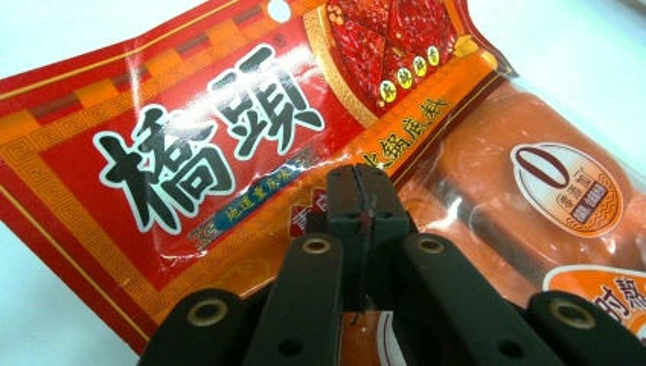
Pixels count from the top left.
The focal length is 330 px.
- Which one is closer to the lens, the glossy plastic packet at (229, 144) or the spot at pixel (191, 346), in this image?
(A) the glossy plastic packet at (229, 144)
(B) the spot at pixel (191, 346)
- B
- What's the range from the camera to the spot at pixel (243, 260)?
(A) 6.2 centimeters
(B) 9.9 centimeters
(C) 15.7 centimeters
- B
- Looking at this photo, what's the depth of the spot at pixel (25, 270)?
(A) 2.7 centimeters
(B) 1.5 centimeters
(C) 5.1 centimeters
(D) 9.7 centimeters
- D
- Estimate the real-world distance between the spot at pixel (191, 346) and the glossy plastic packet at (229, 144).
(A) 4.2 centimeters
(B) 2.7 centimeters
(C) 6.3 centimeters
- C
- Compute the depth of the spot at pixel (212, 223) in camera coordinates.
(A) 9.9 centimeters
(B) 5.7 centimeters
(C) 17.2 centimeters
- A
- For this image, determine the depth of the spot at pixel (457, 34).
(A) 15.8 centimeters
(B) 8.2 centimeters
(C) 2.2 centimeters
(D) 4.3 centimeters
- A
